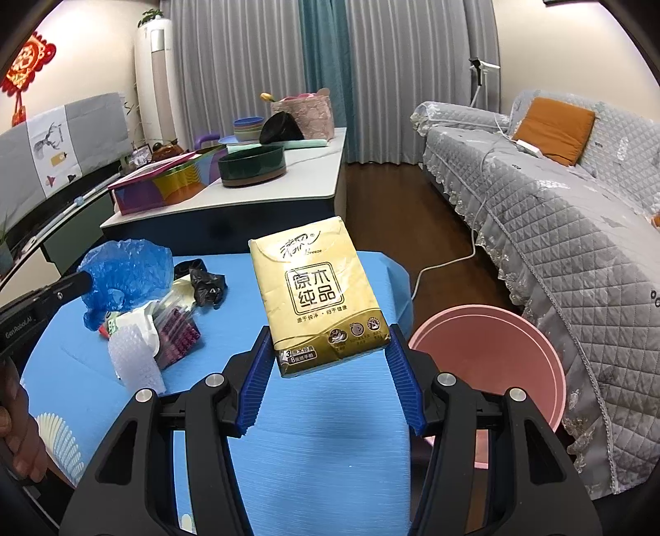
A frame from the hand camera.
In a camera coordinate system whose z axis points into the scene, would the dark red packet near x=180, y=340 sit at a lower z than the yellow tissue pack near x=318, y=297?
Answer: No
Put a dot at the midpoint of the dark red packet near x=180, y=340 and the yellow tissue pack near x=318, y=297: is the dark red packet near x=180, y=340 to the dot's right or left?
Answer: Left
